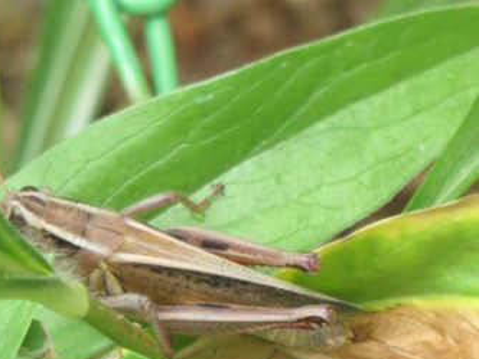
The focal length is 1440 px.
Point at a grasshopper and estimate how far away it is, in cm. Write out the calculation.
Pixel: (175, 267)
Edges: (2, 204), (348, 333)
Size in the image = √((348 − 2)² + (333 − 204)²) = 369 px
True size ≈ 3.8 cm
Depth = focal length × true size / size in the image = 1440 × 3.8 / 369 = 14.8 cm
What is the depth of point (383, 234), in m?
0.129
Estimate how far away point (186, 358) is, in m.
0.139
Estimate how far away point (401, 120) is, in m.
0.137
